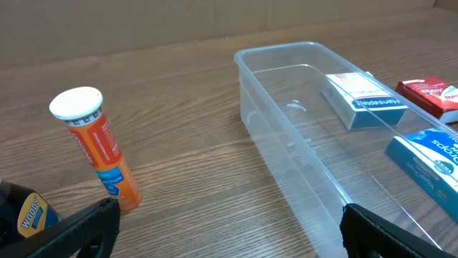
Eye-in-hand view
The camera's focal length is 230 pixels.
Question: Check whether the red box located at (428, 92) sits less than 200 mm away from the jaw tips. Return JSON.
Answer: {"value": false}

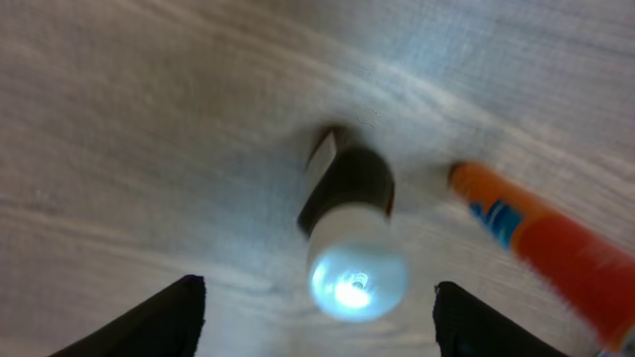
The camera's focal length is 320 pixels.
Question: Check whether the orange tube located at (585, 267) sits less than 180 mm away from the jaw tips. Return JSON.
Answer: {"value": true}

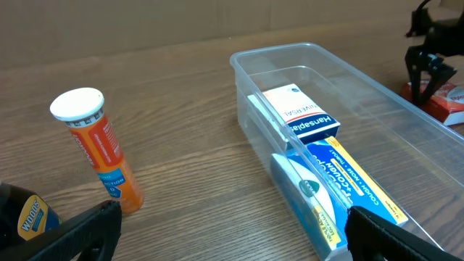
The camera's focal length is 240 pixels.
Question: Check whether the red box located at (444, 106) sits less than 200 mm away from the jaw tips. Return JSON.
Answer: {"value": false}

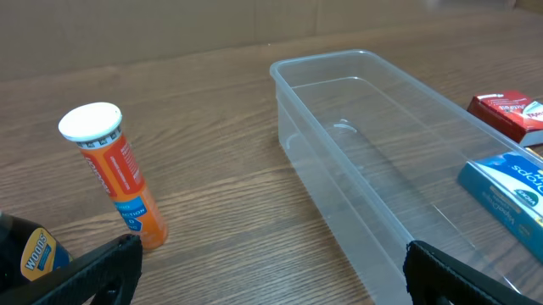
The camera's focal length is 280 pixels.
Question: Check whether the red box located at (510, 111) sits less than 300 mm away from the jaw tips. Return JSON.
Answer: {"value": false}

